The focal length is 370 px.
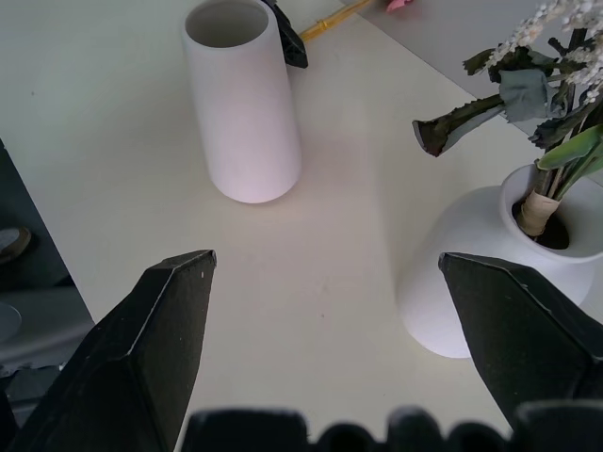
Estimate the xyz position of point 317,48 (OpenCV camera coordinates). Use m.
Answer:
(0.023, -0.199, 0.417)

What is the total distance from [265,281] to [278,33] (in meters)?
0.17

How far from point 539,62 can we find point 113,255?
11.75 inches

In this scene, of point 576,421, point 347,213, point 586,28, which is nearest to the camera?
point 576,421

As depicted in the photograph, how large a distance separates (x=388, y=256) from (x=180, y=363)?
246 millimetres

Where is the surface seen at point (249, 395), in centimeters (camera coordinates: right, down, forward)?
(-3.2, 11.5, 25.0)

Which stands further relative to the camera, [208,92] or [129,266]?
[129,266]

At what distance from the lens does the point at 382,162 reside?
0.34 metres

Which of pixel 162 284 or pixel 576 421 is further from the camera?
pixel 162 284

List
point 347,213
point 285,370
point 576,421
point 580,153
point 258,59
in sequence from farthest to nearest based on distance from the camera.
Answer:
point 347,213
point 285,370
point 258,59
point 580,153
point 576,421

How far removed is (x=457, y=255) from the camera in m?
0.10

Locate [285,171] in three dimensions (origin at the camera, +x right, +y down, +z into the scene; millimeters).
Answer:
(-9, -43, 301)

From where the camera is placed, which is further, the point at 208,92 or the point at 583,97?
the point at 208,92

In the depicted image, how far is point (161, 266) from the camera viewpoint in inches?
3.19

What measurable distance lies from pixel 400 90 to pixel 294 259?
0.22 metres

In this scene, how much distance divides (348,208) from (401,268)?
6.8 cm

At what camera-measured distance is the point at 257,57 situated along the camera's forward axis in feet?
0.69

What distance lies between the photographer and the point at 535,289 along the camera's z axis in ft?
0.23

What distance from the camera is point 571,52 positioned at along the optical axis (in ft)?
0.35

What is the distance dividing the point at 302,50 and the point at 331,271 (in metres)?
0.24

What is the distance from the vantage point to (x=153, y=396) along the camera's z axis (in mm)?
62

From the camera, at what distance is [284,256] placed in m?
0.30

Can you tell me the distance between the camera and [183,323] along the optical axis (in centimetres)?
7.7
